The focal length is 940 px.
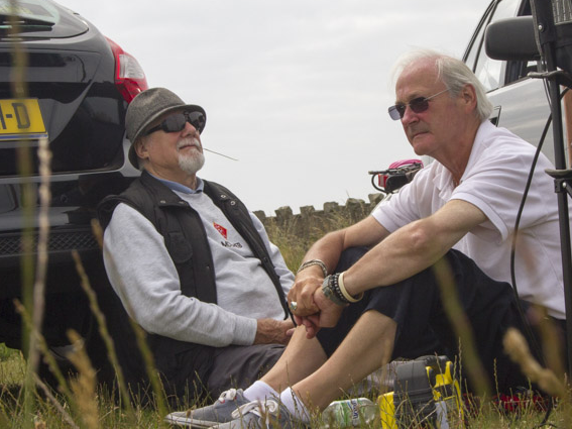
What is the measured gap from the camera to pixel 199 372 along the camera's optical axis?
400 centimetres

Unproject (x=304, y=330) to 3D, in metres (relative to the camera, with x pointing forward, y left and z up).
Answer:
(3.52, -0.07, -0.44)

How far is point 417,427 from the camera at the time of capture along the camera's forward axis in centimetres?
252

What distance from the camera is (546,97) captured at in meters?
4.50

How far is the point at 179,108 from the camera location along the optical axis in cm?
460

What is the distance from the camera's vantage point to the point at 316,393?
307 cm

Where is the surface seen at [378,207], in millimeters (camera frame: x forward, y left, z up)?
(4167, -414, 32)

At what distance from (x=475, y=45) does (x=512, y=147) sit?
2.72m

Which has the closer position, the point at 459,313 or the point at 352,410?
the point at 459,313

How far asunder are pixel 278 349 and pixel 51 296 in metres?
1.12

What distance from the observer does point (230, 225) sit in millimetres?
4533

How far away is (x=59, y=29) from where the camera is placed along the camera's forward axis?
4.02 meters

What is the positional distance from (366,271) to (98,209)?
1.37m

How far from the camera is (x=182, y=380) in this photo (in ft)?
13.3

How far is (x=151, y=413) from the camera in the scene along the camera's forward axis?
372cm

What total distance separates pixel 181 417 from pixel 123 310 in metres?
1.16

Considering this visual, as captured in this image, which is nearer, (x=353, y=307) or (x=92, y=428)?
(x=92, y=428)

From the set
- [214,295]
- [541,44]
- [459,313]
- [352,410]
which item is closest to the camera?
[459,313]

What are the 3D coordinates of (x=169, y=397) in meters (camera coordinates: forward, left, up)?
(3.96, 0.49, -0.77)

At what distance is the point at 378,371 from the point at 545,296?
64cm

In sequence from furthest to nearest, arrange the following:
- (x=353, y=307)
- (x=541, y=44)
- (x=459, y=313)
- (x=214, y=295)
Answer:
(x=214, y=295) → (x=353, y=307) → (x=541, y=44) → (x=459, y=313)

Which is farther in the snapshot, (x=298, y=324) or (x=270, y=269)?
(x=270, y=269)

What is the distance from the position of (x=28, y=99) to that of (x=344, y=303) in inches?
60.4
